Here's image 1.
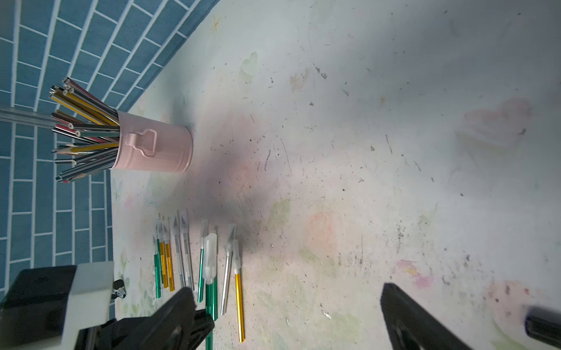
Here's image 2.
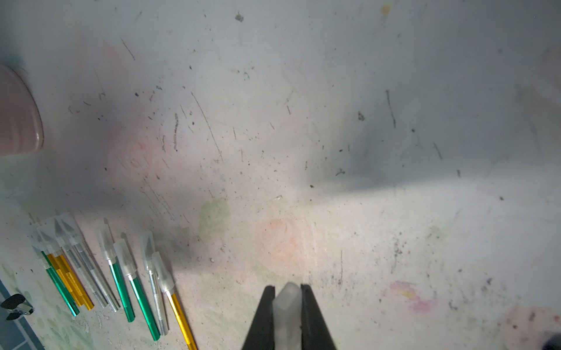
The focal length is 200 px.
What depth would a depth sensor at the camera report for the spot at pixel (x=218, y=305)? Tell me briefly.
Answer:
Roughly 20.9 cm from the viewpoint.
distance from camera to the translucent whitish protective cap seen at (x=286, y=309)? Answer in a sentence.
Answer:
The camera is 7.7 cm from the translucent whitish protective cap seen at (x=286, y=309).
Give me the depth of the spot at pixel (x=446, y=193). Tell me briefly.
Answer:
Close to 10.8 cm.
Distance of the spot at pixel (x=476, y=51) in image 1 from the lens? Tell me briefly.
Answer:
I'd say 16.0 cm.
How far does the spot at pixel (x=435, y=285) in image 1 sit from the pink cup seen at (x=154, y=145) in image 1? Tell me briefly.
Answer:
They're about 41.3 cm apart.
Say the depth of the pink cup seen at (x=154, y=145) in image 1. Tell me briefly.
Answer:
About 33.6 cm.
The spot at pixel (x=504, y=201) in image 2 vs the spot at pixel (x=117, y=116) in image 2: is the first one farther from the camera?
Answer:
No
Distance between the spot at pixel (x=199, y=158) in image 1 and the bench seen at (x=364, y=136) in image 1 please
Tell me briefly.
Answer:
About 30.3 cm, straight-line.
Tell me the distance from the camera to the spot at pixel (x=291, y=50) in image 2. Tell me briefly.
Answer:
Approximately 11.5 cm.
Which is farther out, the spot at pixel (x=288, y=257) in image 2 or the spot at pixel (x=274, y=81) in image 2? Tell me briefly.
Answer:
It would be the spot at pixel (x=288, y=257) in image 2.
